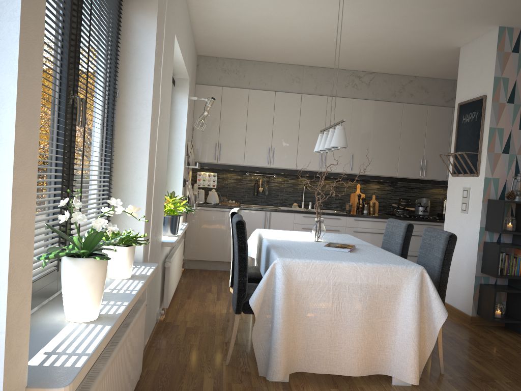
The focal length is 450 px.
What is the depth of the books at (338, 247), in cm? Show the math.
Edge pixels: (324, 245), (354, 248)
Real size ≈ 22.2 cm
Size in pixels = √((354 − 324)² + (248 − 245)²) = 30 px
Distance = focal length × real size ÷ size in pixels = 450 × 22.2 ÷ 30 = 333.0 cm
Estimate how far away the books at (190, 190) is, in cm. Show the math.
Edge pixels: (187, 178), (193, 205)
Real size ≈ 32.8 cm
Size in pixels = √((193 − 187)² + (205 − 178)²) = 28 px
Distance = focal length × real size ÷ size in pixels = 450 × 32.8 ÷ 28 = 527.1 cm
